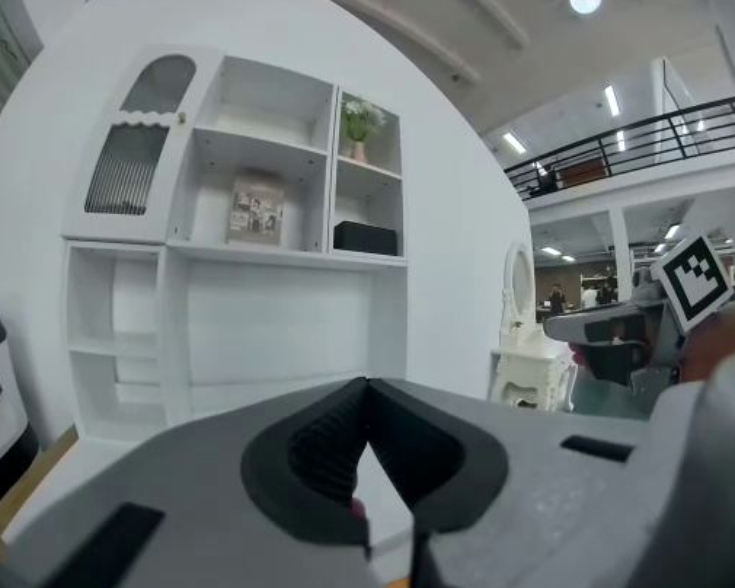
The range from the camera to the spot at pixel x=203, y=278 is 61.3 centimeters.
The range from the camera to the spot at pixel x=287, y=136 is 72.0 centimeters.
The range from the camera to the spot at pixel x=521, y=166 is 341.3 centimeters.
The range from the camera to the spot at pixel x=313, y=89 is 58.1 centimeters.
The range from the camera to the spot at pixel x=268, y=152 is 53.5 centimeters.
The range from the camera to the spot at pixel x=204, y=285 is 61.6 centimeters.
